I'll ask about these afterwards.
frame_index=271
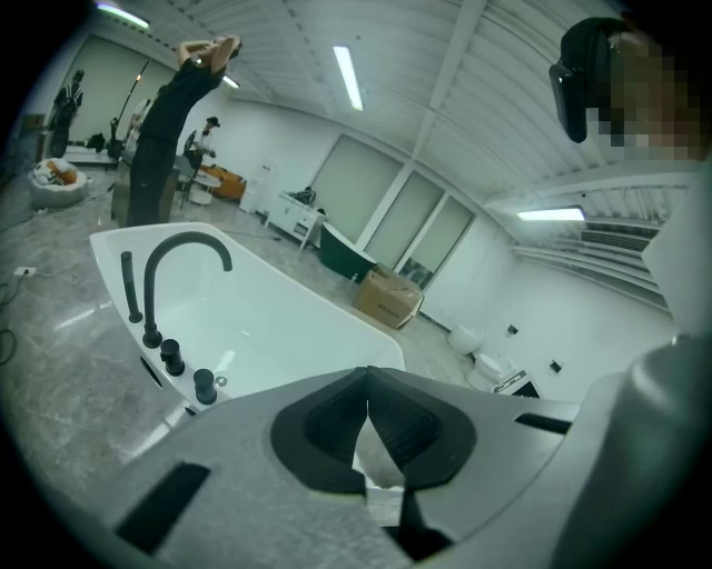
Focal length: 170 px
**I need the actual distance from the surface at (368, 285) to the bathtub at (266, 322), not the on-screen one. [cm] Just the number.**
146

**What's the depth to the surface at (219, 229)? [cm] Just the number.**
200

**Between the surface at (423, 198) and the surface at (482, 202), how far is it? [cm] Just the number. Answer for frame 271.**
125

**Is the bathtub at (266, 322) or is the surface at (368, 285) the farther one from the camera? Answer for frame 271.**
surface at (368, 285)

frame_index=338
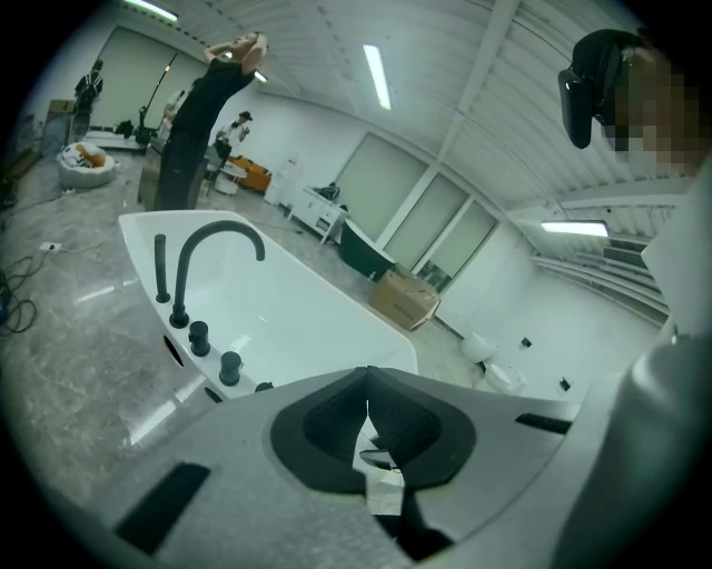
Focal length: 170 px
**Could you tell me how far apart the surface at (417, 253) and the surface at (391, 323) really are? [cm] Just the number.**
191

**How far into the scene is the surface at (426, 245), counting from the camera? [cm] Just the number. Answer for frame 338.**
341

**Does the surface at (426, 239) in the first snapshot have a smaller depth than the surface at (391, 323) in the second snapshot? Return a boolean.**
false

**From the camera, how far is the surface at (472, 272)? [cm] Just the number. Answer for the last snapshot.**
328

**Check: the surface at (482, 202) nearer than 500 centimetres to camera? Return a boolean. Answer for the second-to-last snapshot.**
true

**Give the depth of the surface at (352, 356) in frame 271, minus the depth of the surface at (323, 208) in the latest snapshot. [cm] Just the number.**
-214

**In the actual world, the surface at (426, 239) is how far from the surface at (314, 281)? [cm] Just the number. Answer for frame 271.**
252

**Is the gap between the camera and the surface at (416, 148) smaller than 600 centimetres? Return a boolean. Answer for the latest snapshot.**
true

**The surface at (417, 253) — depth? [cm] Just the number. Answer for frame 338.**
350

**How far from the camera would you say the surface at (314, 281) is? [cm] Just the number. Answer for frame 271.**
228

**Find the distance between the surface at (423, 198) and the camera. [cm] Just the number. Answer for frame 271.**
321

